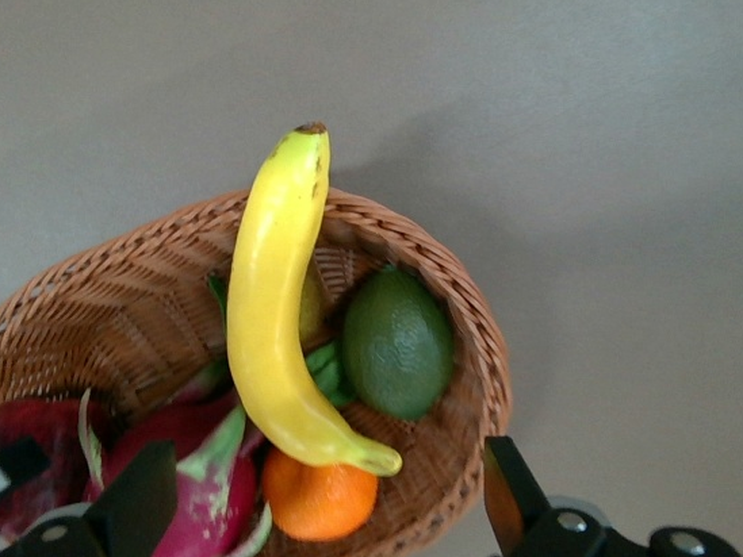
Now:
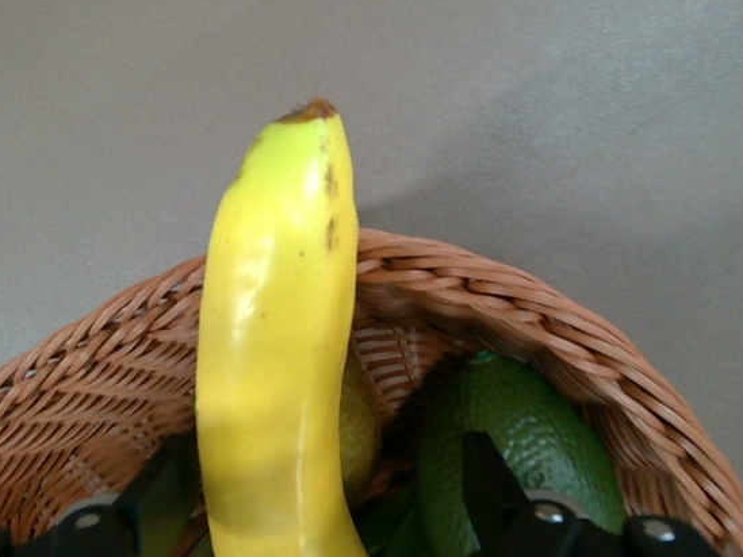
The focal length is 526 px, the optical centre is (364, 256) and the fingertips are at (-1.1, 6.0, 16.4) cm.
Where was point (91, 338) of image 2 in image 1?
[162, 232]
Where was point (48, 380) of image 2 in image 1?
[131, 255]
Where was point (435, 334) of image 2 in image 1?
[364, 255]
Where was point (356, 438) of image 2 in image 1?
[309, 307]
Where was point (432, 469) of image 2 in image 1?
[351, 333]
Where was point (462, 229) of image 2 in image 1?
[385, 192]
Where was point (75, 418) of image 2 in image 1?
[132, 284]
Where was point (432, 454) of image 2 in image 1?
[352, 324]
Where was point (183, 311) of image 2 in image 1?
[219, 223]
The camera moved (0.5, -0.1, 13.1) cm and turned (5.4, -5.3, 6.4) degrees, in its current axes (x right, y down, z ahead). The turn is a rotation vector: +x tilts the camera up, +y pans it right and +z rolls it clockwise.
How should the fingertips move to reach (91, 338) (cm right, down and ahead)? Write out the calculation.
Match in image 1: (162, 232)
Lens distortion: small
Corrected for the turn = (162, 232) rotated by (-5.4, 5.3, -6.4) degrees = (217, 301)
Disparity in x = 217 − 91 = 126 px
Pixels from centre = 217 − 364 = -147 px
Depth = (focal length × move right − pixels from centre × move ahead) / disparity = (526 × 0.5 − (-147) × 13.1) / 126 = (263 − (-1925.7)) / 126 = 2188.7 / 126 = 17.4 cm
Right of the camera = (x − centre x) × depth / focal length = (91 − 364) × 17.4 / 526 = -9.0 cm
Down from the camera = (y − centre y) × depth / focal length = (338 − 256) × 17.4 / 526 = 2.7 cm
From the fingertips = (right, down, depth) − fingertips = (-9.0, 2.7, 17.4) − (-1.1, 6.0, 16.4) = (-7.9, -3.3, 1.0) cm
If I closed now, would that point be between the fingertips? no
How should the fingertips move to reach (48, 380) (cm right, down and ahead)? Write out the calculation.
Match in image 1: (131, 255)
Lens distortion: small
Corrected for the turn = (131, 255) rotated by (-5.4, 5.3, -6.4) degrees = (190, 326)
Disparity in x = 190 − 48 = 142 px
Pixels from centre = 190 − 364 = -174 px
Depth = (focal length × move right − pixels from centre × move ahead) / disparity = (526 × 0.5 − (-174) × 13.1) / 142 = (263 − (-2279.4)) / 142 = 2542.4 / 142 = 17.9 cm
Right of the camera ≈ -10.9 cm
Down from the camera ≈ 4.3 cm
From the fingertips = (right, down, depth) − fingertips = (-10.9, 4.3, 17.9) − (-1.1, 6.0, 16.4) = (-9.8, -1.7, 1.5) cm
If I closed now, would that point be between the fingertips? no
